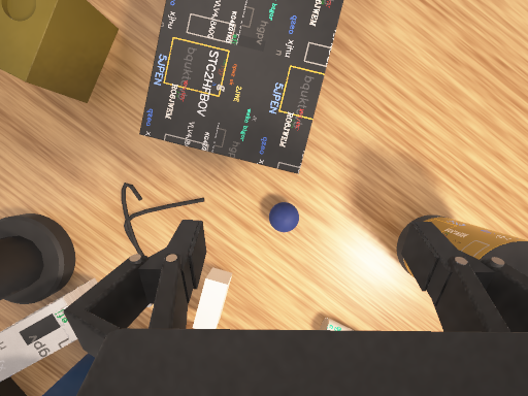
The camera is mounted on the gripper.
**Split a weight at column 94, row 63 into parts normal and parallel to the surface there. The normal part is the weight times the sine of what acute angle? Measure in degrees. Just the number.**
0

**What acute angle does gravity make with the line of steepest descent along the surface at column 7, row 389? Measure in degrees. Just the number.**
0

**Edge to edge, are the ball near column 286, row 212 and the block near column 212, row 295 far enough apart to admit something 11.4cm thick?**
no

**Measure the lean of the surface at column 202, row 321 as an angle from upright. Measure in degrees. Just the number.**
90

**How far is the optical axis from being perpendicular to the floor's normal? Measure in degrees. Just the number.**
84

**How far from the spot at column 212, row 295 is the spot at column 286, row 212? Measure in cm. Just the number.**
10.3

